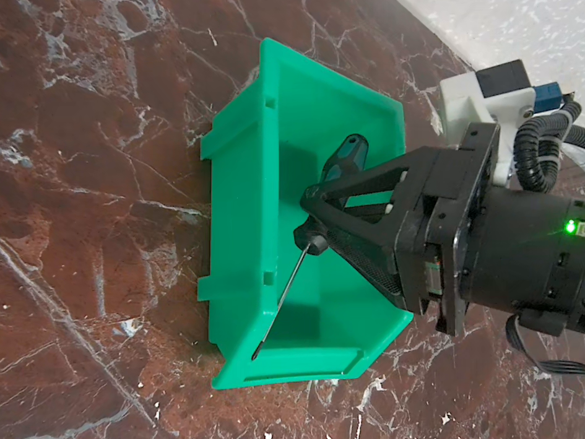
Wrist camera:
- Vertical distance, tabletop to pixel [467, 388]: 0 in
